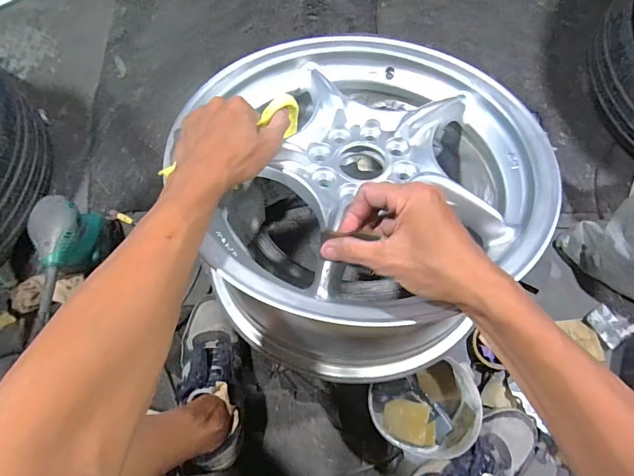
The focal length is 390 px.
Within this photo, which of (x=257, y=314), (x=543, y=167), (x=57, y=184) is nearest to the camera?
(x=543, y=167)

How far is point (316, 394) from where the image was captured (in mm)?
653

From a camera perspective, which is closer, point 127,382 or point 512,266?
point 127,382

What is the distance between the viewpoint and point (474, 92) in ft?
1.612

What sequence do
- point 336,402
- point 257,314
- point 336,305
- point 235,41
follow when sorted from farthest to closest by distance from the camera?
point 235,41 > point 336,402 > point 257,314 > point 336,305

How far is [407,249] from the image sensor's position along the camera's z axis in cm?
29.3

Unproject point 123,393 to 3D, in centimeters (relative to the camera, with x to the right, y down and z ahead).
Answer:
(-11.4, 9.3, 23.6)

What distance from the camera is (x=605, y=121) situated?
0.788 meters

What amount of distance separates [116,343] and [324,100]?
353mm

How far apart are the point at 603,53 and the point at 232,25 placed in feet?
2.587

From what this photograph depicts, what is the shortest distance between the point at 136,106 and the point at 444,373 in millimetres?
817

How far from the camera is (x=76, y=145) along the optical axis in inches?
32.61

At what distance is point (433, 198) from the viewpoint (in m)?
0.294

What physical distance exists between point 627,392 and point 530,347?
0.068 metres

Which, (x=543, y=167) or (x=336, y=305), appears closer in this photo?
(x=336, y=305)

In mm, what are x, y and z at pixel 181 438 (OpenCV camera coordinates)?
(-163, 244, 475)

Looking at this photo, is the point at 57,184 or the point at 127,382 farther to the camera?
the point at 57,184

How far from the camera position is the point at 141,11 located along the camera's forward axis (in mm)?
938

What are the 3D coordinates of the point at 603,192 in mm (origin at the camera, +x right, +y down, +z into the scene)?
(593, -94, 776)

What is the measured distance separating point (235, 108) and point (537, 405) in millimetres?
364

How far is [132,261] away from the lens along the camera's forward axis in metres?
0.277

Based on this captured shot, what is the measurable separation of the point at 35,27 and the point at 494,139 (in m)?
1.032

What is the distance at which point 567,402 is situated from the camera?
247 mm
